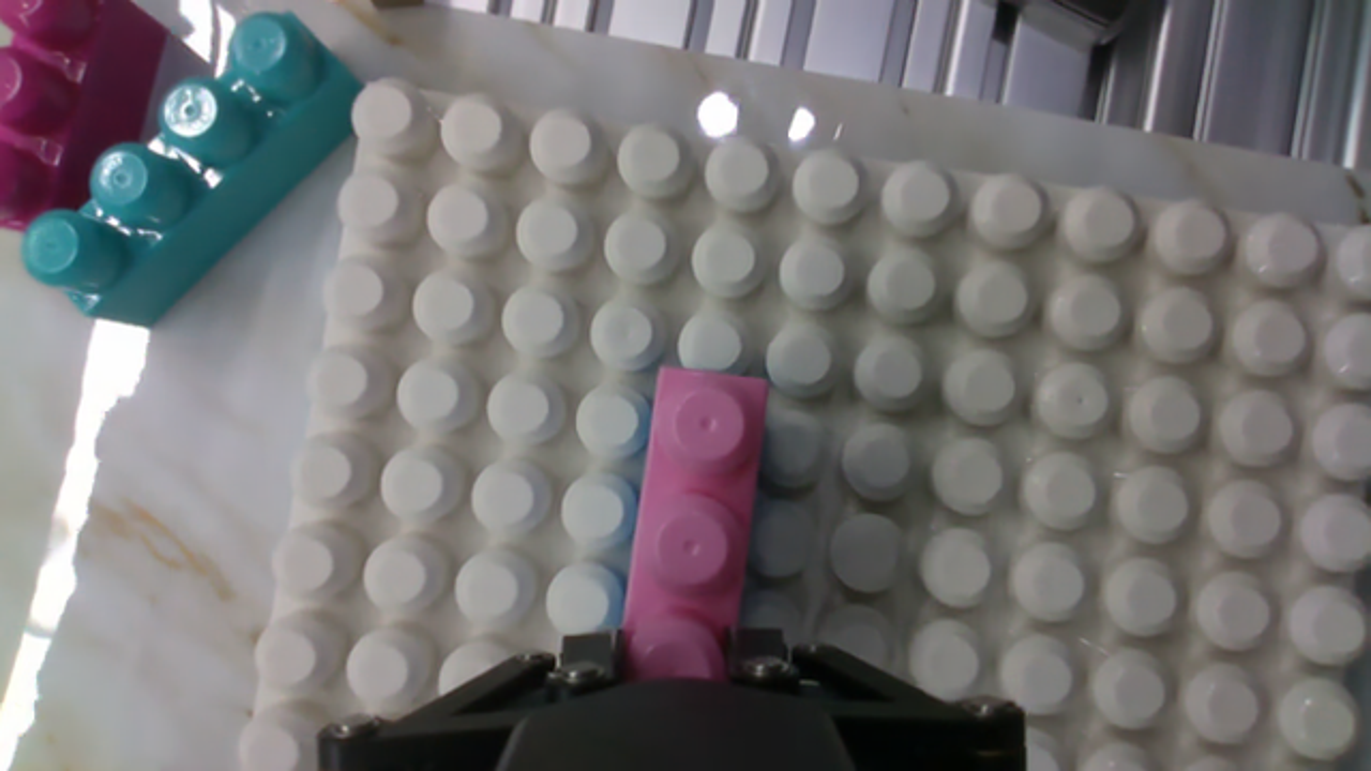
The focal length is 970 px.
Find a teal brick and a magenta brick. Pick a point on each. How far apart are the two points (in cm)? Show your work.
Teal brick: pixel (187, 191), depth ≈ 34.1 cm
Magenta brick: pixel (82, 56), depth ≈ 34.7 cm
Gap in the image plane ≈ 6.4 cm
Depth gap = 34.7 − 34.1 = 0.6 cm
Straight-line distance = √(gap in the image plane² + depth gap²) = √(6.4² + 0.6²) = 6.4 cm
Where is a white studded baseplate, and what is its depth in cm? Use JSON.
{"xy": [1063, 363], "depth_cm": 34.1}
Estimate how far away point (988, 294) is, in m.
0.337
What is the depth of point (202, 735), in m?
0.370
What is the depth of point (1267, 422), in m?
0.333
